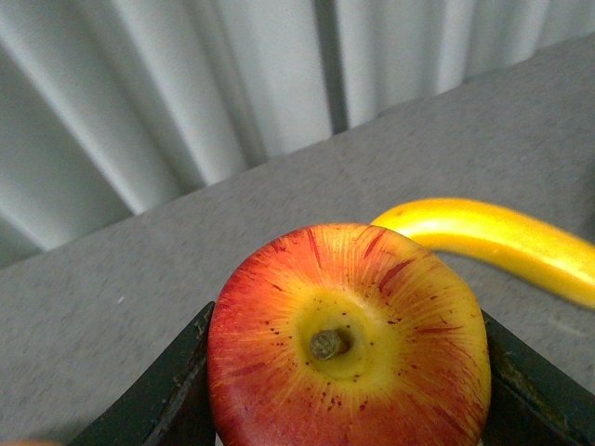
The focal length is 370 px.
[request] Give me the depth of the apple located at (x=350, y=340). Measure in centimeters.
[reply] 7.7 centimeters from the camera.
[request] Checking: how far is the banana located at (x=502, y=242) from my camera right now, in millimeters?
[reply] The depth is 258 millimeters.
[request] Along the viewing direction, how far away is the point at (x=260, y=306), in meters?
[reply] Approximately 0.079 meters.
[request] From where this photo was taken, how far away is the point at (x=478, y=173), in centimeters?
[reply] Approximately 34.7 centimeters.
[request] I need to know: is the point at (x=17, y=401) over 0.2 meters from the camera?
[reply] yes
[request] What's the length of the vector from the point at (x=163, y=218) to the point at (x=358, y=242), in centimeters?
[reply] About 34.6 centimeters apart.
